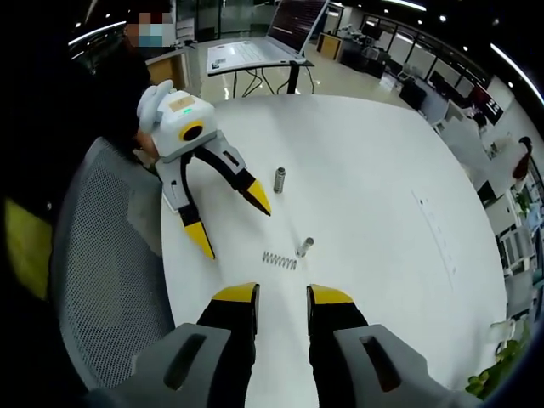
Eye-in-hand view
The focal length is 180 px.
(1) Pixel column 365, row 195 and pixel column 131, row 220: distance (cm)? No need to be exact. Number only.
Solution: 45
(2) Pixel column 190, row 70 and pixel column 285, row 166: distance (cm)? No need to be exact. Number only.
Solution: 198
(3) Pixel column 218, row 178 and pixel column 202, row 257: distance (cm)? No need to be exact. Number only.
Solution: 15
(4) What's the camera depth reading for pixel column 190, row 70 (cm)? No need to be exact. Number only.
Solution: 135
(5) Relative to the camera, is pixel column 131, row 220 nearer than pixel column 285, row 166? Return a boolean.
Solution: True
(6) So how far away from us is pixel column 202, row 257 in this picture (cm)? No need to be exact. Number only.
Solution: 26
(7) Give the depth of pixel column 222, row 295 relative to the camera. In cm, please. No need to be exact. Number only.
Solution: 9
